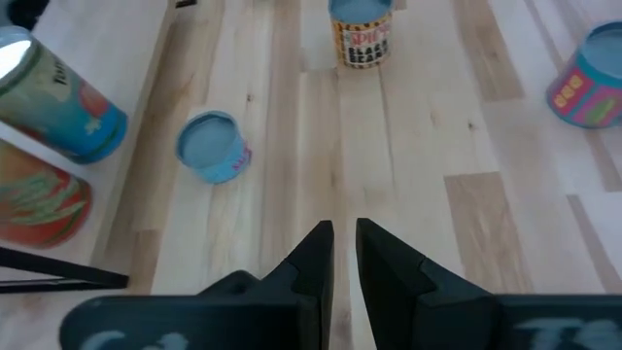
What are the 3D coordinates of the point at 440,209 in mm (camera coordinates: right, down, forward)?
(108, 27, 268)

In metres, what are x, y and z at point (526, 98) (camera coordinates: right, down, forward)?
(0.205, -0.077, 0.301)

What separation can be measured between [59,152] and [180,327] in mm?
326

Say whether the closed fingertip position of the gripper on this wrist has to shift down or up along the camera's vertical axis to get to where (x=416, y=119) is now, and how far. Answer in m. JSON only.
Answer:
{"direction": "up", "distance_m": 0.078}

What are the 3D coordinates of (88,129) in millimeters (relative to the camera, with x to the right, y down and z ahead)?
(-200, -43, 277)

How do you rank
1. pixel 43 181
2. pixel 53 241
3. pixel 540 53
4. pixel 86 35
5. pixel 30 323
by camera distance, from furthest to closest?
pixel 86 35 → pixel 540 53 → pixel 30 323 → pixel 53 241 → pixel 43 181

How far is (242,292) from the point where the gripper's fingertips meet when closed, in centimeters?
15.4

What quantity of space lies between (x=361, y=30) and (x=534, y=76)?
179mm

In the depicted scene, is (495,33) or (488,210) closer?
(488,210)

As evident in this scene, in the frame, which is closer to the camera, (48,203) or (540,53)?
(48,203)

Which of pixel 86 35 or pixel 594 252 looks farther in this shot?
pixel 86 35

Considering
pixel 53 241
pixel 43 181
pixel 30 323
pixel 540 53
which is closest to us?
pixel 43 181

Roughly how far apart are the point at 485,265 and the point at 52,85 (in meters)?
0.37

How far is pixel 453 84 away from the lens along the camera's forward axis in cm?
32.3

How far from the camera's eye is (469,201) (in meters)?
0.27

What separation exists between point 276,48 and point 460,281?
383 millimetres

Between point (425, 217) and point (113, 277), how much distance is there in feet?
0.90

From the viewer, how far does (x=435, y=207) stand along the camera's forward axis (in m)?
0.27

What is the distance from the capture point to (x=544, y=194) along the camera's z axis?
259mm

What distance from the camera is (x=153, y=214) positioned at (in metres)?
0.31

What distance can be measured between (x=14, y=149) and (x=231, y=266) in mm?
179

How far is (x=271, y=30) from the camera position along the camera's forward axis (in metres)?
0.41

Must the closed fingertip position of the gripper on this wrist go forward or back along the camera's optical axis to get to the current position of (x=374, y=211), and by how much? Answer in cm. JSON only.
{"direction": "forward", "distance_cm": 16.8}

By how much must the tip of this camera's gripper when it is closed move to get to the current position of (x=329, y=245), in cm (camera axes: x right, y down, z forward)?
(-0.6, -0.1, -2.5)

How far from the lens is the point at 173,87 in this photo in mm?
392

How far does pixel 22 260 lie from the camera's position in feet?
0.66

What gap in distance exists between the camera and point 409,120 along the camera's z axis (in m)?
0.31
